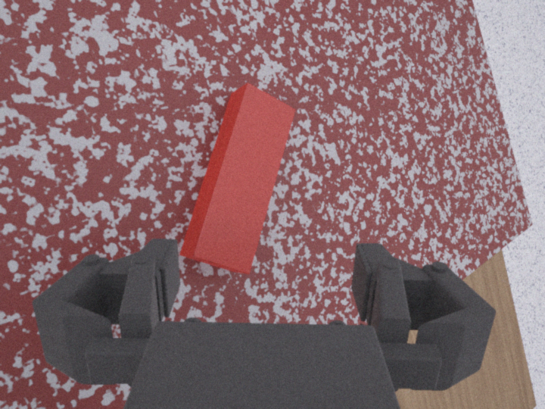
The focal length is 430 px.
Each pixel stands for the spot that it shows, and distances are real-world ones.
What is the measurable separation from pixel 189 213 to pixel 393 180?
0.405ft

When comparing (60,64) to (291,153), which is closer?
(60,64)

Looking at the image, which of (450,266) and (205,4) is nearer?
(205,4)

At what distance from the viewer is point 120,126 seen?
0.17 meters

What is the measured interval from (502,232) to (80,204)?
10.67 inches

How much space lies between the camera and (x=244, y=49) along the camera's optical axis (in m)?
0.20

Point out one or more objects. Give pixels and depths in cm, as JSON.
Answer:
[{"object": "block", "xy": [239, 181], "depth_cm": 17.7}]

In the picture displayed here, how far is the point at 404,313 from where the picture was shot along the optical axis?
10.9 centimetres

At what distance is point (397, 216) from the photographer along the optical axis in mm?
247

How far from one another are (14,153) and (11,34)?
0.04 m

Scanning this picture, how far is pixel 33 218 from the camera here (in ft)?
0.50

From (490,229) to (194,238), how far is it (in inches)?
8.53

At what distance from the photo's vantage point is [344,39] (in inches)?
9.19

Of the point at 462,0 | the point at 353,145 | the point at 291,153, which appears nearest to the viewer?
the point at 291,153

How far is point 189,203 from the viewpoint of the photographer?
0.18m

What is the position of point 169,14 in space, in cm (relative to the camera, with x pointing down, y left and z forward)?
(-8.0, 4.4, 18.3)

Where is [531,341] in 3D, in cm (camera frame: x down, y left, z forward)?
(62.7, -118.9, 198.2)

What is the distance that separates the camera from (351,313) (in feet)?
0.74
